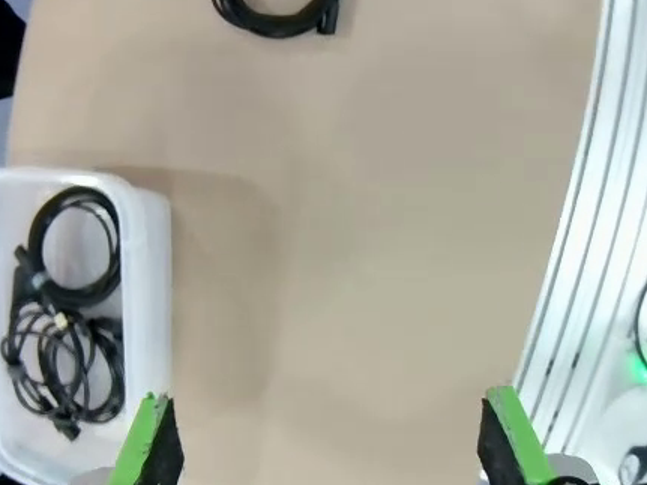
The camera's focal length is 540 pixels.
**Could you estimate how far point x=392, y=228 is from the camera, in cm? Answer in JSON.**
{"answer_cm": 49.0}

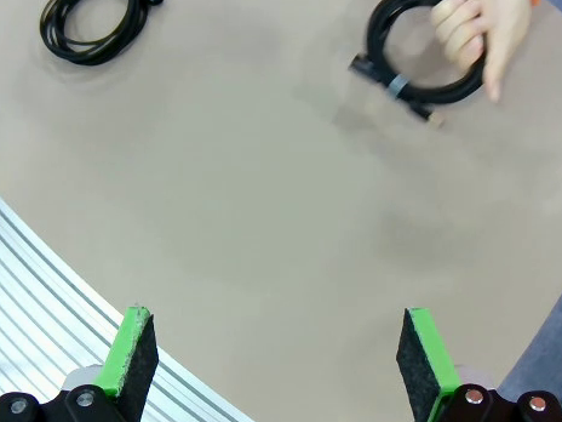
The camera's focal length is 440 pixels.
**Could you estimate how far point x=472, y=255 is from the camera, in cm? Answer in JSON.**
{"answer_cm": 42.0}

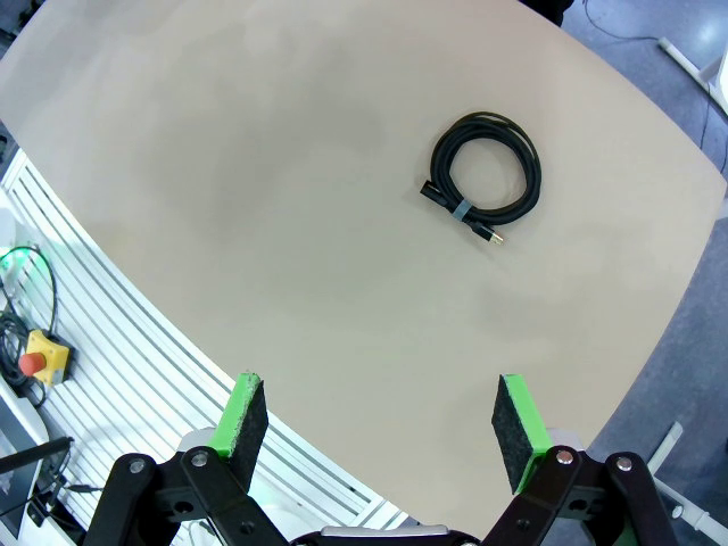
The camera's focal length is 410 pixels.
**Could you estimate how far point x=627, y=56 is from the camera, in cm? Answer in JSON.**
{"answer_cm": 127.5}

